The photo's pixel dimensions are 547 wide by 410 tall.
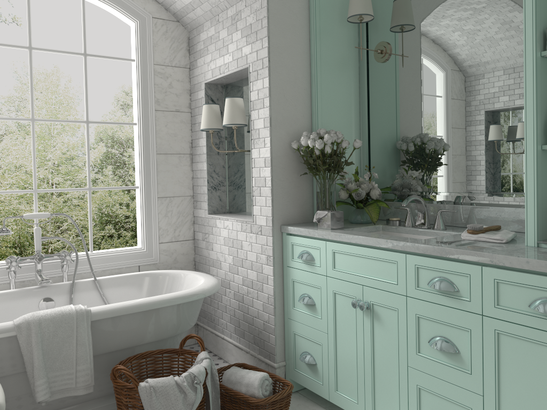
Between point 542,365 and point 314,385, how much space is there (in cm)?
150

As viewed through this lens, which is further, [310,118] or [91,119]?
[91,119]

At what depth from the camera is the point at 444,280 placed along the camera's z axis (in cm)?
217

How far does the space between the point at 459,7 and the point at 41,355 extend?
3.04m

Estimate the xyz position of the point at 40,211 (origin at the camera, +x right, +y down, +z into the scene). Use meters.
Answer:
(-3.98, 0.45, 8.10)

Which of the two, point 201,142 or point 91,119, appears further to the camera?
point 91,119

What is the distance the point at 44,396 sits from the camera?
2.34 m

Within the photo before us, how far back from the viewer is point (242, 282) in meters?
3.52

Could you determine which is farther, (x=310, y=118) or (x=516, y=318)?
(x=310, y=118)

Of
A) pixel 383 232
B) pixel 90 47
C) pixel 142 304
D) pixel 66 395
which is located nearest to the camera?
pixel 66 395

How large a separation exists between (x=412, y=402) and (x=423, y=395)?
9cm

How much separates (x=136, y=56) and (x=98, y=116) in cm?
519

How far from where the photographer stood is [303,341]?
306 cm

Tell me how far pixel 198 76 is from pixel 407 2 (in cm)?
177

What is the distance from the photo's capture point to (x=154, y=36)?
3.94m

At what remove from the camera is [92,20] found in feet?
28.1

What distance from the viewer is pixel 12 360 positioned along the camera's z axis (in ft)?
8.06

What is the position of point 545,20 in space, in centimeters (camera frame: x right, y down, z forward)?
(122, -74, 213)

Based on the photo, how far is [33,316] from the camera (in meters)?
2.44

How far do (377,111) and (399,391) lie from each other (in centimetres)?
188

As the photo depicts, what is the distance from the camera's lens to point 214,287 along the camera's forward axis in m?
3.18

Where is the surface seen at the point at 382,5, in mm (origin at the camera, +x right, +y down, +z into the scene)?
(773, -1274, 3347)

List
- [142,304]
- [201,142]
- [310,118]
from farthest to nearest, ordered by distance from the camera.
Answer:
[201,142] → [310,118] → [142,304]
